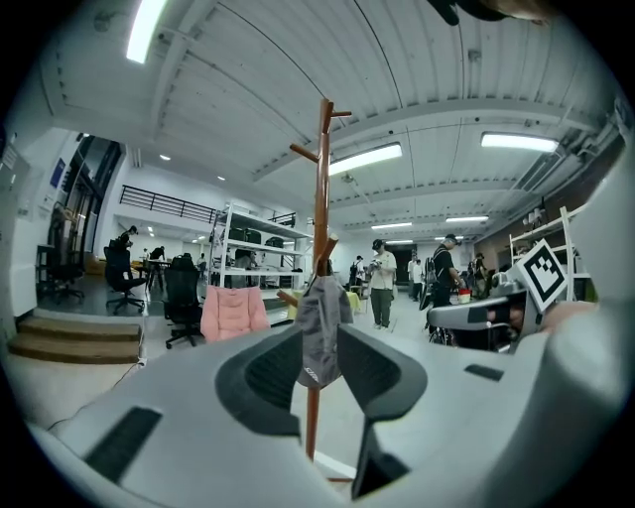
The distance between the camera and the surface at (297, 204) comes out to 3.5 metres.
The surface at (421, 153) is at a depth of 1.7 metres.
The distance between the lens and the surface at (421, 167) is 2.0 metres.
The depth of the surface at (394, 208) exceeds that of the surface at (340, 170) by 1.8 metres.
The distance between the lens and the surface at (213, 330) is 1.0 metres.
